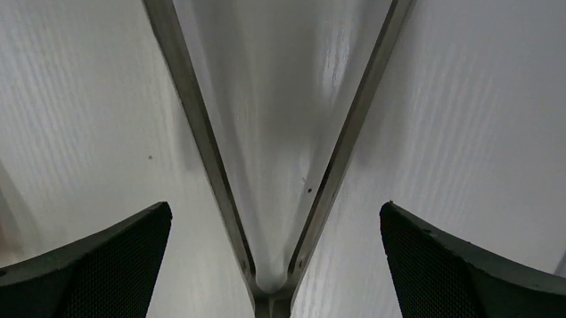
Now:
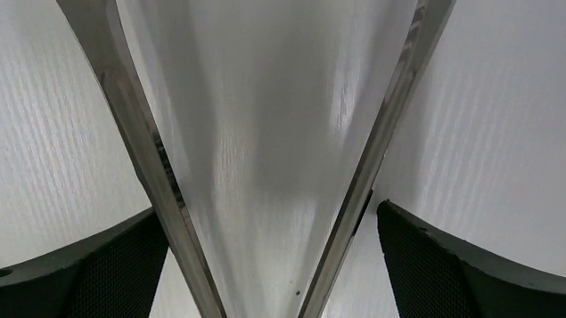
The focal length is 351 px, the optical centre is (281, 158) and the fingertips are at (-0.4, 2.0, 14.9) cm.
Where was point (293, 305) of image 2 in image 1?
[303, 201]
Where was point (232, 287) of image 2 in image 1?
[244, 184]
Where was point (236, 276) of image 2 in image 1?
[249, 175]
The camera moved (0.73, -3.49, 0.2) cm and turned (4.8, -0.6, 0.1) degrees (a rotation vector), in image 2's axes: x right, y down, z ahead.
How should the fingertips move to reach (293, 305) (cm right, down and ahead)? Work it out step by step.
Match in image 1: (303, 201)
Lens distortion: small
Without the rotation = (303, 201) rotated by (-4.8, 0.6, -0.1) degrees = (307, 231)
Disparity in y = 231 - 305 = -74 px
Pixels from centre = 231 - 158 = 73 px
Depth = (focal length · move down - pixels from centre · move ahead) / disparity = (351 · (-3.49) - 73 · 0.2) / (-74) = (-1224.99 - 14.6) / (-74) = -1239.59 / (-74) = 16.8 cm
Right of the camera = (x - centre x) · depth / focal length = (293 - 281) · 16.8 / 351 = 0.6 cm
Down from the camera = (y - centre y) · depth / focal length = (305 - 158) · 16.8 / 351 = 7.0 cm
Offset = (right, down, depth) - fingertips = (0.6, 7.0, 16.8) - (-0.4, 2.0, 14.9) = (1.0, 5.0, 1.9) cm
Between the fingers? no
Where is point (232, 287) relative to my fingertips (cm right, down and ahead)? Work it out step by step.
Match in image 1: (244, 184)
Lens distortion: small
Without the rotation = (244, 184) rotated by (-4.8, 0.6, -0.1) degrees = (247, 214)
Disparity in y = 214 - 287 = -73 px
Pixels from centre = 214 - 158 = 56 px
Depth = (focal length · move down - pixels from centre · move ahead) / disparity = (351 · (-3.49) - 56 · 0.2) / (-73) = (-1224.99 - 11.2) / (-73) = -1236.19 / (-73) = 16.9 cm
Right of the camera = (x - centre x) · depth / focal length = (232 - 281) · 16.9 / 351 = -2.4 cm
Down from the camera = (y - centre y) · depth / focal length = (287 - 158) · 16.9 / 351 = 6.2 cm
Offset = (right, down, depth) - fingertips = (-2.4, 6.2, 16.9) - (-0.4, 2.0, 14.9) = (-2.0, 4.2, 2.0) cm
Between the fingers? no
